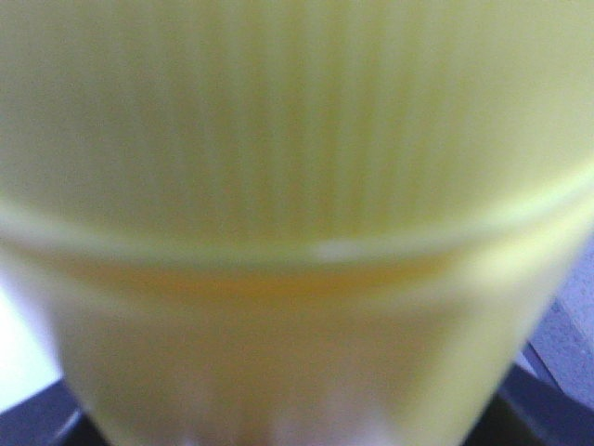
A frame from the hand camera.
**Question:** What's the depth of the spot at <372, 203> in this frame in centimeters? Just the number.
**Answer:** 10.0

**Question:** What's the depth of the spot at <525, 230> in this frame in centimeters? Just the number.
**Answer:** 13.2

**Question:** What's the depth of the spot at <421, 281> in this frame in centimeters? Just the number.
**Answer:** 9.5

**Question:** What's the depth of the spot at <382, 274> in this frame in centimeters? Just the number.
**Answer:** 9.1

**Question:** What's the depth of the spot at <372, 232> in this frame in centimeters? Just the number.
**Answer:** 10.0

